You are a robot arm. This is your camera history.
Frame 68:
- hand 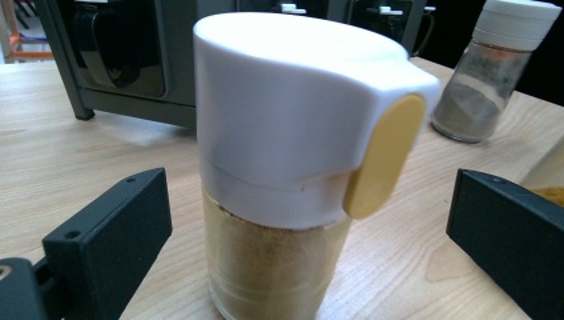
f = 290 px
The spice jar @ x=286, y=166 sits 6.8 centimeters from the camera.
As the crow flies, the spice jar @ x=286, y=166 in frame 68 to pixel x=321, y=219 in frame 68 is 2.3 centimeters.
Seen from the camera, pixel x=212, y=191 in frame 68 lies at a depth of 8.8 centimeters.
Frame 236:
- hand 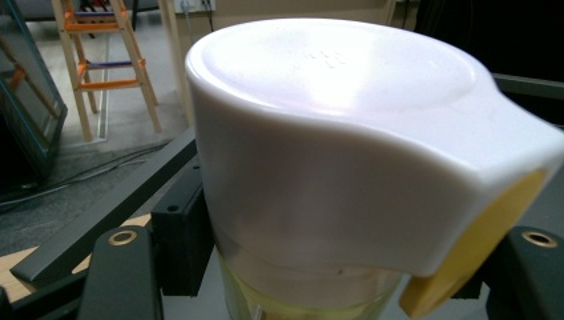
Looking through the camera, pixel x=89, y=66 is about 171.8 centimeters away.
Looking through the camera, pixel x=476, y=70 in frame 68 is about 27.8 centimeters away.
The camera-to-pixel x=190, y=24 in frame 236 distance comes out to 151.0 centimeters.
